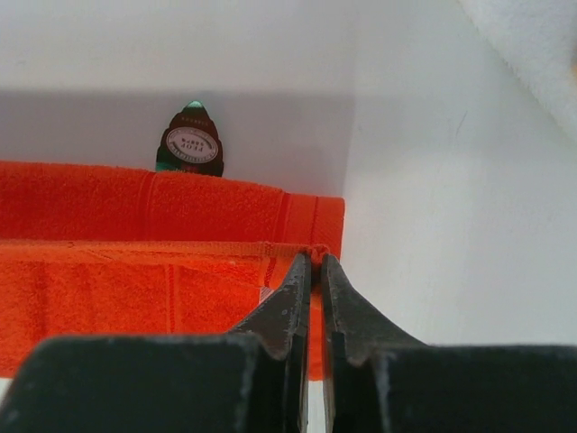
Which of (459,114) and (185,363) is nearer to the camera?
(185,363)

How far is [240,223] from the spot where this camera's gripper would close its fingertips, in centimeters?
8.1

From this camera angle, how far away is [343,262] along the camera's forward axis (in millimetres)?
245

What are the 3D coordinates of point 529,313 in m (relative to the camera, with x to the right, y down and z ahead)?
(0.164, 0.066, 0.250)

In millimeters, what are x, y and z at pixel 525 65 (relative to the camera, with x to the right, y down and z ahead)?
(136, -87, 212)

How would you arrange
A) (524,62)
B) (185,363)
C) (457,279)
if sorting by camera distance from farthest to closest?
(457,279) → (524,62) → (185,363)

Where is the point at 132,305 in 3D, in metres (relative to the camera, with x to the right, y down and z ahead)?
(-0.093, 0.053, 0.240)

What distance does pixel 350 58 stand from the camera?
221mm

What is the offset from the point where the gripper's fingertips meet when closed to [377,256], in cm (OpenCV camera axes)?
(4.5, 0.9, 9.5)

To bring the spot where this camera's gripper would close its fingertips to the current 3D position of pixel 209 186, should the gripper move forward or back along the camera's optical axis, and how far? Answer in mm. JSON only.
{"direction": "forward", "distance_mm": 75}

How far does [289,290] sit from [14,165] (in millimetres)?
206

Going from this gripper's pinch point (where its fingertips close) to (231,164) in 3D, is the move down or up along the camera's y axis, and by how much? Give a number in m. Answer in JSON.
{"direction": "up", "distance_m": 0.048}

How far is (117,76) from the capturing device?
0.226m

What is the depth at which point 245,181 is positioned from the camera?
236mm

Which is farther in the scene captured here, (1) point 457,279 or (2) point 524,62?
(1) point 457,279

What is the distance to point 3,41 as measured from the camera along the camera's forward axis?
22.4 cm

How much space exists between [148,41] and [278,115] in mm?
82

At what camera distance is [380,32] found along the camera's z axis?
21.8 cm

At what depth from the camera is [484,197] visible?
23.5cm

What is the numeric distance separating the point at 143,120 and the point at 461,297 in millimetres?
226

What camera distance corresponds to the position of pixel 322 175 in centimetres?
23.5

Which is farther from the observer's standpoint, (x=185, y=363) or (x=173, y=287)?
(x=173, y=287)

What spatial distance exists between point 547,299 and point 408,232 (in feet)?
0.361

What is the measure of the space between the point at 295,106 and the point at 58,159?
14.1 cm

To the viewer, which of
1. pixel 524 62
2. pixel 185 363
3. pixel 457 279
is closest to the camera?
pixel 185 363

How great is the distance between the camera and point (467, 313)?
0.250m
